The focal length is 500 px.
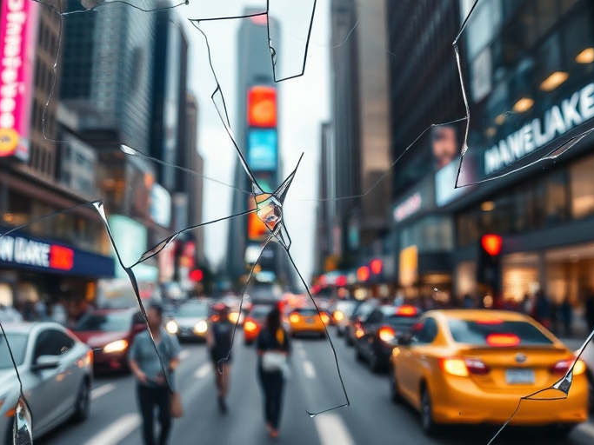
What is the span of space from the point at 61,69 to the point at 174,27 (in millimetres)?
713

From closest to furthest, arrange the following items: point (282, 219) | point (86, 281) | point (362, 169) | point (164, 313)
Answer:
point (282, 219) < point (164, 313) < point (86, 281) < point (362, 169)

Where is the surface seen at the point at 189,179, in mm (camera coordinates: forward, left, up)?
(2858, 611, 244)

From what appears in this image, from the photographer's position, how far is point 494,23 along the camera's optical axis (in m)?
3.54

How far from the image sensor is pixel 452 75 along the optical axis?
12.9ft

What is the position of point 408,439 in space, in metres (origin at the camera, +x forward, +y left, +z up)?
(4.77, -1.06, -2.07)

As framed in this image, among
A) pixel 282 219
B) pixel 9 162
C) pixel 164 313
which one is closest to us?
pixel 282 219

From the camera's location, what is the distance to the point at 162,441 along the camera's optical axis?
3.98 meters

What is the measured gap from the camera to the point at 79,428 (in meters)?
5.33

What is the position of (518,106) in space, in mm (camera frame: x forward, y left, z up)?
(2730, -1215, 636)

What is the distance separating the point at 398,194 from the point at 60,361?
4805mm

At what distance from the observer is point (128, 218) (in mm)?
2603

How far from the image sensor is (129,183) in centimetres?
270

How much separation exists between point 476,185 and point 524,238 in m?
1.86

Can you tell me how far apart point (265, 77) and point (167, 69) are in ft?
2.57

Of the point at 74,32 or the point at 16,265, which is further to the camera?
the point at 16,265

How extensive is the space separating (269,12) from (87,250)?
1965 mm

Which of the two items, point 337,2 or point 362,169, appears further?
point 362,169

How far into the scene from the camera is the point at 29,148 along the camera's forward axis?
20.4 ft

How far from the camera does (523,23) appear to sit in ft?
11.2

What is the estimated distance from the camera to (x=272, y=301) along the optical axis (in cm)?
511

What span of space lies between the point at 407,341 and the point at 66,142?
14.2ft
